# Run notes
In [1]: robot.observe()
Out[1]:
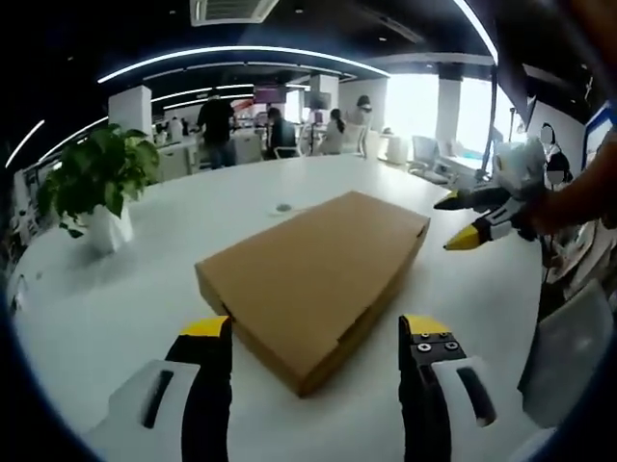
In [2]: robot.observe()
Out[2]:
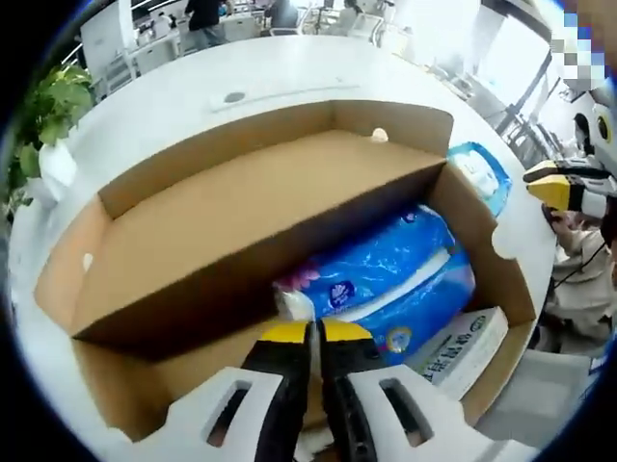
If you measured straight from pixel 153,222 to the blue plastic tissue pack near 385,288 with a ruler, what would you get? The distance from pixel 153,222 to the blue plastic tissue pack near 385,288 is 0.6 ft.
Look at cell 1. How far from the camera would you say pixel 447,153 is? By my estimate, pixel 447,153 is 9.6 ft from the camera.
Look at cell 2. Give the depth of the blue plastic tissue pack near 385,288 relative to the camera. Looking through the camera, the blue plastic tissue pack near 385,288 is about 0.4 ft away.
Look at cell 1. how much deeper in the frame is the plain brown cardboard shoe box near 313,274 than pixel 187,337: With pixel 187,337 set to zero depth, the plain brown cardboard shoe box near 313,274 sits at 0.4 ft.
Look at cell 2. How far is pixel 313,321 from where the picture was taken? Seen from the camera, pixel 313,321 lies at a depth of 0.4 ft.
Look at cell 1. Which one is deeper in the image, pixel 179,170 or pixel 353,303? Seen from the camera, of pixel 353,303 and pixel 179,170 the further one is pixel 179,170.
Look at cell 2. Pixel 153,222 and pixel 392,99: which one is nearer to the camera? Of pixel 153,222 and pixel 392,99, the camera is closer to pixel 153,222.
